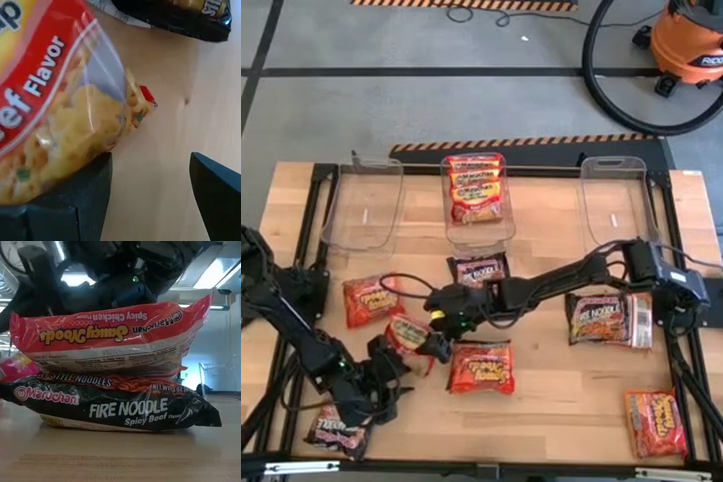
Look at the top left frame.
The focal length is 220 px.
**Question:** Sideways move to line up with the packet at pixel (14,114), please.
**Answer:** Left 47 millimeters.

